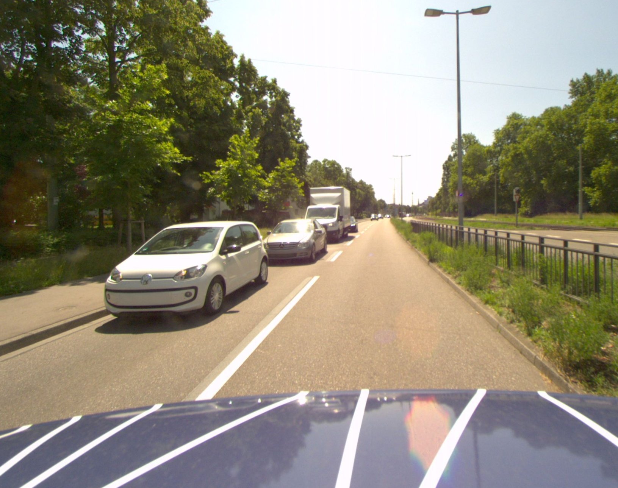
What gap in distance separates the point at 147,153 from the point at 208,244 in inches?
179

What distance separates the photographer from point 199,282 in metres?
5.62

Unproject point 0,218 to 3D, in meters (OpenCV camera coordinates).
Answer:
(-9.64, -0.90, 12.84)

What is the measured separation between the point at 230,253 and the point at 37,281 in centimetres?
454

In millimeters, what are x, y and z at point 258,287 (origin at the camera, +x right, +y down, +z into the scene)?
(-1038, 944, 7999)

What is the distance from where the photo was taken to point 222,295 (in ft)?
20.0

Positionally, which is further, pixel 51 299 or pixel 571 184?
pixel 571 184

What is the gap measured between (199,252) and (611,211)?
62.5 m

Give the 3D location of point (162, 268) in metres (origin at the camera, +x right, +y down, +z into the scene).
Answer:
(-2.19, 0.36, 5.84)

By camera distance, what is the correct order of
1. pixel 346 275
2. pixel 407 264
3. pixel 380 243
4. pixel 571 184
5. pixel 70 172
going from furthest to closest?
pixel 571 184
pixel 380 243
pixel 70 172
pixel 407 264
pixel 346 275

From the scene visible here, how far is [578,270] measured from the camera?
4.32 m

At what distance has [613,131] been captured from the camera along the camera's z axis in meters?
44.9

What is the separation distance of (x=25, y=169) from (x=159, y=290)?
11.0 meters

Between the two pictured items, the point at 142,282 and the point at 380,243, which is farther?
the point at 380,243

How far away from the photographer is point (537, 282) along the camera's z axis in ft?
18.3

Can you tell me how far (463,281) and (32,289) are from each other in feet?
29.6

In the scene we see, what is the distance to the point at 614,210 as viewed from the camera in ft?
150

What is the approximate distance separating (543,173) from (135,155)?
68.2 metres

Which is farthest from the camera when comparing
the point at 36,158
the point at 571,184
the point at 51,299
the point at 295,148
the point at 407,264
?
the point at 571,184

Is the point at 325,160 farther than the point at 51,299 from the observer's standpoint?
Yes

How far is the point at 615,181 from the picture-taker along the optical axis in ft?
140

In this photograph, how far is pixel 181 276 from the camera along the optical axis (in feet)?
18.2

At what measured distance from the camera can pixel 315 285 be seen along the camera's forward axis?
838 centimetres
